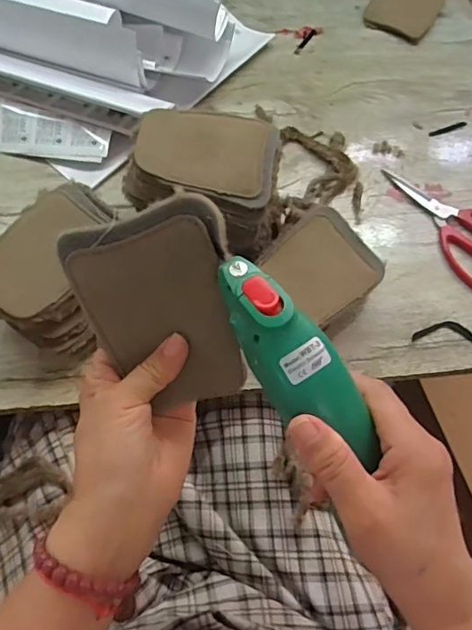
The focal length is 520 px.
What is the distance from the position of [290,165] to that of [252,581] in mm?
446

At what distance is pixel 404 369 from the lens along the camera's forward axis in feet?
1.671

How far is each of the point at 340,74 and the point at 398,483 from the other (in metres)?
0.591

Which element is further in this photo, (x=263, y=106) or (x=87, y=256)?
(x=263, y=106)

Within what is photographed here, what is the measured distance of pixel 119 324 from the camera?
0.311 m

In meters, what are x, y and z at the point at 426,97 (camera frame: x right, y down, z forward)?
(0.245, -0.281, 0.673)

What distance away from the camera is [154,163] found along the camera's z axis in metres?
0.454

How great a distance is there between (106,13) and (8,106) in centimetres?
15.0

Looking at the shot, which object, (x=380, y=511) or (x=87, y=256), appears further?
(x=87, y=256)

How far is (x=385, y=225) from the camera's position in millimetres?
583

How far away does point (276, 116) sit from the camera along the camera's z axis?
64.5cm

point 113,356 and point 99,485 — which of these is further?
point 113,356

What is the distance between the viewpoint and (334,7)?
734 millimetres

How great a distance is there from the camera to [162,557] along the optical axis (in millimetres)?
466

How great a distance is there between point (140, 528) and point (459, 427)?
79.1 centimetres

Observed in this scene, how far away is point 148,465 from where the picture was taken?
0.295 m

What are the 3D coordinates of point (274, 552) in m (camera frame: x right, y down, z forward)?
(0.034, 0.209, 0.455)

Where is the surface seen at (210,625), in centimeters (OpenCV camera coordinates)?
(-1.8, 21.2, 35.3)

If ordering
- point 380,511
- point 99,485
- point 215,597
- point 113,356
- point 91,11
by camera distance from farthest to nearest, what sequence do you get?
point 91,11, point 215,597, point 113,356, point 99,485, point 380,511

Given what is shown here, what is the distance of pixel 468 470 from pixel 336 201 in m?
0.604

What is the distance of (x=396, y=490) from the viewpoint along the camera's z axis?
257mm

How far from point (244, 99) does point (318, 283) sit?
0.304m

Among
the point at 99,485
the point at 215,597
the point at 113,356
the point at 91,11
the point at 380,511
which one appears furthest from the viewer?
the point at 91,11
